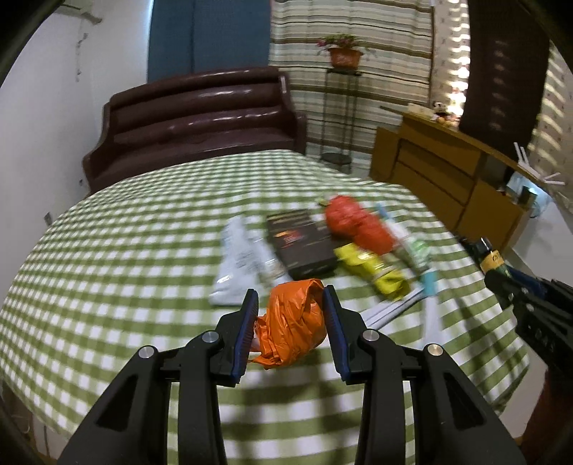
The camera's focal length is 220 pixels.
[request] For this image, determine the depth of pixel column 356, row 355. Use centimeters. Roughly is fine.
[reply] 7 cm
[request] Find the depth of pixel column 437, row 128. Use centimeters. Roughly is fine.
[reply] 92 cm
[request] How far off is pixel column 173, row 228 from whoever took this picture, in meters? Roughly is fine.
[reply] 0.27 m
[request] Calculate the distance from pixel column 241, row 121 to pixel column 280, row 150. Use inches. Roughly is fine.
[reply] 57 in
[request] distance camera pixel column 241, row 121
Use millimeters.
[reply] 1703 mm
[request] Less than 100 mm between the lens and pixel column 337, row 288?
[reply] No
